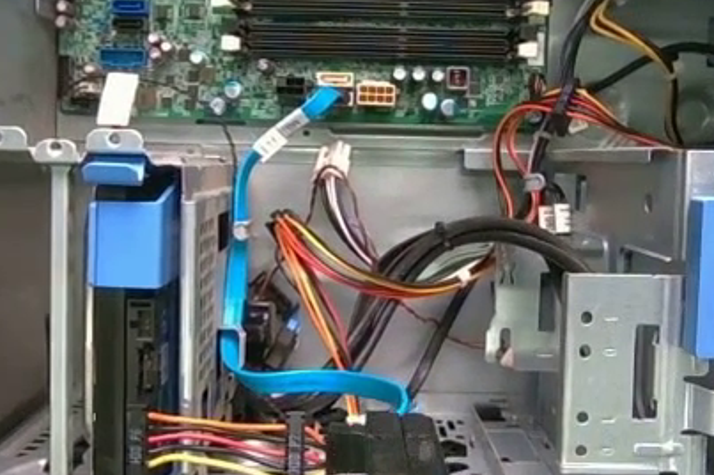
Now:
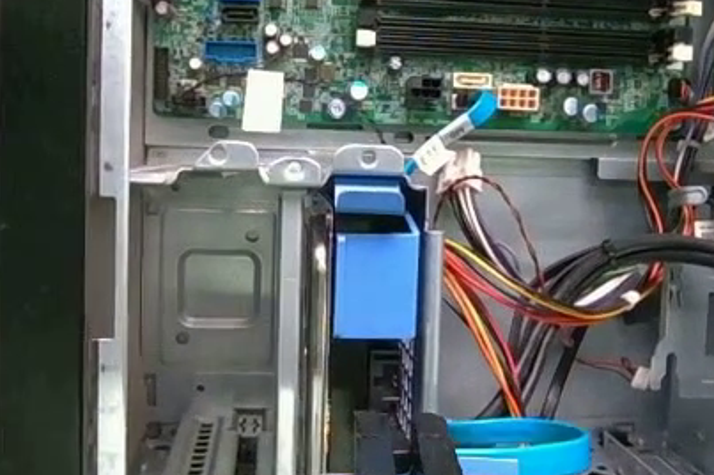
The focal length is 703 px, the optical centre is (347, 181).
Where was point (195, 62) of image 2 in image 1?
[89, 67]
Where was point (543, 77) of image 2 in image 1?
[399, 74]
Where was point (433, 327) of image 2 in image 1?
[187, 282]
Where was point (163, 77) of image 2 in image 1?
[65, 80]
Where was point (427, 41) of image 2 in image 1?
[295, 45]
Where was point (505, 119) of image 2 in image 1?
[371, 114]
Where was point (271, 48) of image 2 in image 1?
[153, 54]
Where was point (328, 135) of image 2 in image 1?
[212, 130]
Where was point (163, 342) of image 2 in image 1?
hidden
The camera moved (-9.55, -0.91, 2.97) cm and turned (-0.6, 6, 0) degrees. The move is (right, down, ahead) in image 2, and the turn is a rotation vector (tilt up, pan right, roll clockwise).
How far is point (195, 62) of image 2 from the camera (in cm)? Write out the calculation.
Same point in image 1: (89, 67)
Lens distortion: small
Corrected for the turn = (89, 67) rotated by (0.6, -6, 0) degrees = (1, 54)
Parallax in x = 1 - 195 = -194 px
Pixels from centre = 1 - 347 = -346 px
Depth = (focal length × move right - pixels from centre × move ahead) / parallax = (703 × (-9.55) - (-346) × 2.97) / (-194) = (-6713.65 - (-1027.62)) / (-194) = -5686.03 / (-194) = 29.3 cm
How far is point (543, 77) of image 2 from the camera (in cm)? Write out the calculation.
Same point in image 1: (399, 74)
Lens distortion: small
Corrected for the turn = (399, 74) rotated by (0.6, -6, 0) degrees = (325, 67)
Parallax in x = 325 - 543 = -218 px
Pixels from centre = 325 - 347 = -22 px
Depth = (focal length × move right - pixels from centre × move ahead) / parallax = (703 × (-9.55) - (-22) × 2.97) / (-218) = (-6713.65 - (-65.34)) / (-218) = -6648.31 / (-218) = 30.5 cm
